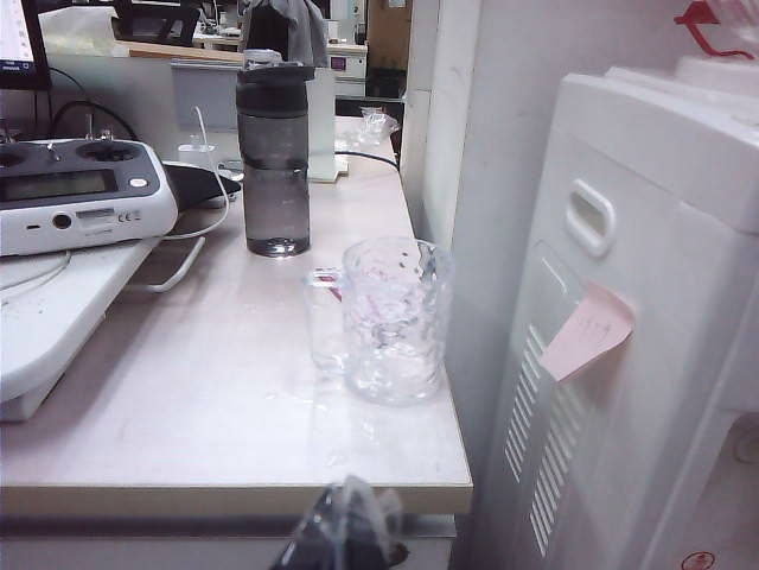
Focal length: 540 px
To push the dark bottle seen at column 274, row 156 away from the plastic mug, should I put my hand on the right or left side of the dark bottle seen at column 274, row 156, as seen from the camera?
Right.
If someone said the dark bottle seen at column 274, row 156 is farther from the camera than the plastic mug, would they be right or wrong?
Right.
Tracing a straight line with your finger from the plastic mug toward the dark bottle seen at column 274, row 156, do you move left or right?
Left.
A scanner reads this picture one horizontal line at a time, beginning with the top line. Which of the dark bottle seen at column 274, row 156 or the plastic mug does it reach first?
The dark bottle.
Towing the plastic mug and the dark bottle seen at column 274, row 156 away from the lens together, is the dark bottle seen at column 274, row 156 the trailing one?
No.
